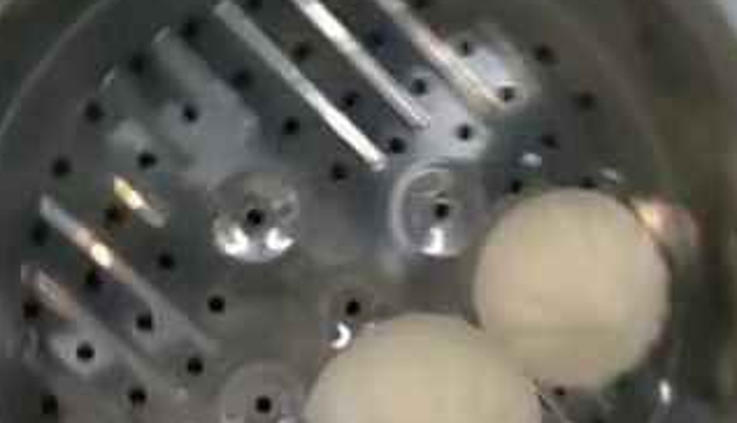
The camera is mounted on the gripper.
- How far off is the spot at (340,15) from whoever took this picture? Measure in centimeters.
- 28.8 cm
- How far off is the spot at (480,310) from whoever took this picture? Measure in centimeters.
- 28.7 cm
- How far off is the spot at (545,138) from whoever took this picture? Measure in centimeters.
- 30.7 cm
